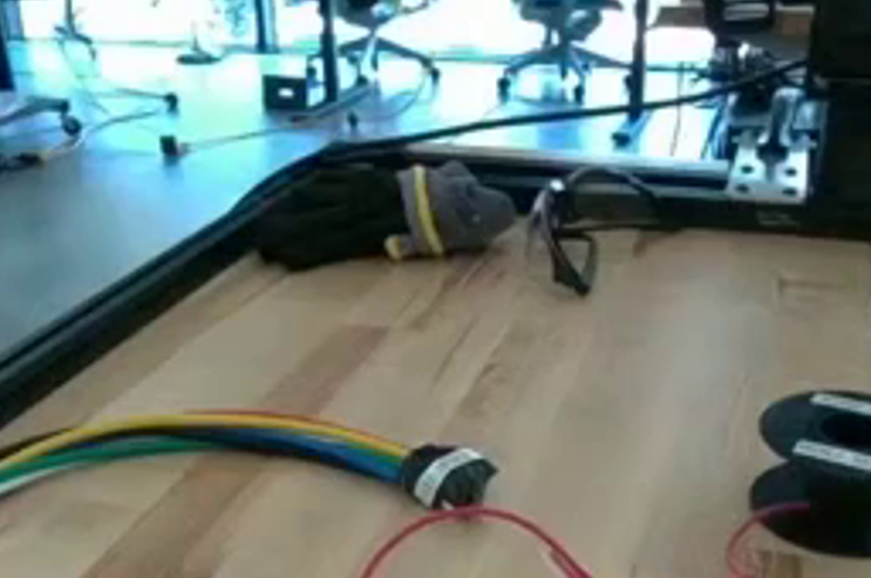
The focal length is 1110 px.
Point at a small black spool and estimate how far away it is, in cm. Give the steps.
Pixel: (855, 440)
Opposite edges: (832, 551), (864, 395)
Apparent size = sqrt((864 - 832)^2 + (551 - 395)^2) = 159 px
Physical size: about 5.8 cm
Distance from the camera = focal length * physical size / apparent size = 1110 * 5.8 / 159 = 40.5 cm
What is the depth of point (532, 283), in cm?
64.2
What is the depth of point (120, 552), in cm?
39.3
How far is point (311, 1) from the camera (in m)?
5.13
